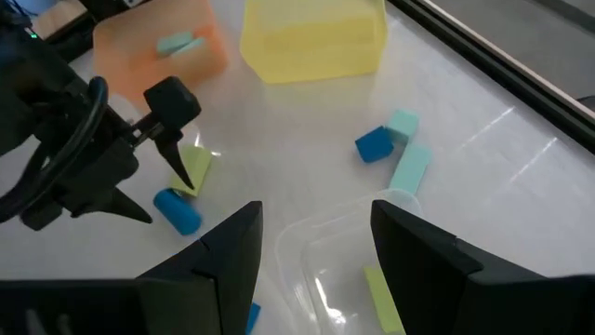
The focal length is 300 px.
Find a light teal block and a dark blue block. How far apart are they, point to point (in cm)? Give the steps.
Light teal block: at (416, 157), depth: about 34.9 cm
Dark blue block: at (375, 145), depth: about 35.7 cm
Offset in the image plane: about 4.8 cm
Depth offset = 35.7 - 34.9 = 0.8 cm
Distance = sqrt(offset in the image plane^2 + depth offset^2) = sqrt(4.8^2 + 0.8^2) = 4.9 cm
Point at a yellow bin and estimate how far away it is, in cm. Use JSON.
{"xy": [325, 29], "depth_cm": 45.7}
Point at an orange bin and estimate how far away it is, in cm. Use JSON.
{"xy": [126, 35], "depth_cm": 48.9}
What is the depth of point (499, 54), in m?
0.378
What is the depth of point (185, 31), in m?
0.498
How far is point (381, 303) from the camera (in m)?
0.288
